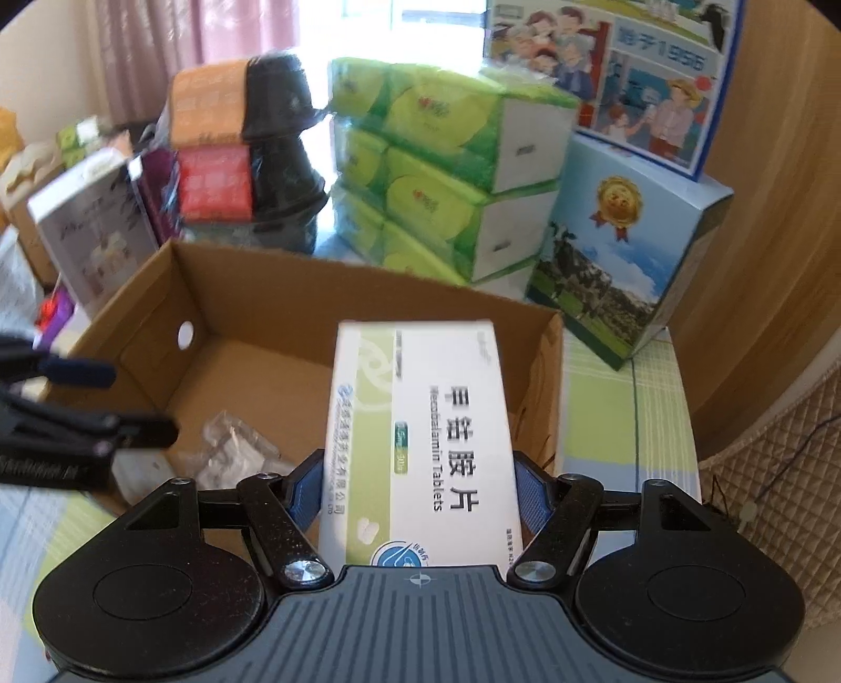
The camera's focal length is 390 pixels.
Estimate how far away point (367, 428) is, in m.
0.131
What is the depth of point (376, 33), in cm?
100.2
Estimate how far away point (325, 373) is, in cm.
36.3
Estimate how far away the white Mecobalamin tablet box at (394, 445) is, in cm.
13.1
